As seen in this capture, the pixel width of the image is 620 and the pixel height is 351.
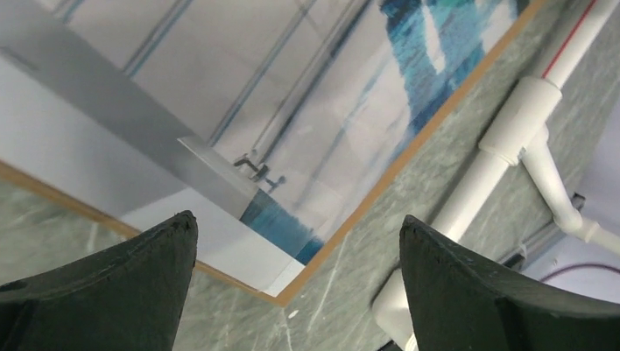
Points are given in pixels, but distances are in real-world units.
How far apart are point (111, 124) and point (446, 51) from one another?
19.0 centimetres

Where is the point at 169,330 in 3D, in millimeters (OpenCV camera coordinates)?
(-45, 49, 120)

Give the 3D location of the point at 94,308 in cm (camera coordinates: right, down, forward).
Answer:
(-4.5, 2.8, 7.9)

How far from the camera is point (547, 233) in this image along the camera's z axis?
1.913ft

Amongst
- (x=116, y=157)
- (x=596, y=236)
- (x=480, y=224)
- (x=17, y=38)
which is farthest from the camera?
(x=596, y=236)

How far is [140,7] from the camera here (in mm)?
126

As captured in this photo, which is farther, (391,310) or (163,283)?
(391,310)

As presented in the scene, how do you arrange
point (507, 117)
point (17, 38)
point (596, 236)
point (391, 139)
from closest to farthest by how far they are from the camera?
point (17, 38) < point (391, 139) < point (507, 117) < point (596, 236)

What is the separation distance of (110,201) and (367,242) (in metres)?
0.18

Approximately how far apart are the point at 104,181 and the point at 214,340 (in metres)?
0.13

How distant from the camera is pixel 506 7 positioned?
24.6 centimetres

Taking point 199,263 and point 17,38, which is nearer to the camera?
point 17,38

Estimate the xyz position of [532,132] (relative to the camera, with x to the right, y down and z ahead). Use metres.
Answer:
(0.173, -0.033, 0.289)

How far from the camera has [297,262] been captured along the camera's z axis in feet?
0.78

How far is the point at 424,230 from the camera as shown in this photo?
4.73 inches

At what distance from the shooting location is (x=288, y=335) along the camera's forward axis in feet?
0.91

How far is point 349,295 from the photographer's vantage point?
0.996ft

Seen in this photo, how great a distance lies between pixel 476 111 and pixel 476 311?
248 mm

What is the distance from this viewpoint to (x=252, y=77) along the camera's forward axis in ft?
0.53

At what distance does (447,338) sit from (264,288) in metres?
0.15

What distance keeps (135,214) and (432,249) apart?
0.12m

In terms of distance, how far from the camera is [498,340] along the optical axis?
0.07m

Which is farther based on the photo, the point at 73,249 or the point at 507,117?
the point at 507,117
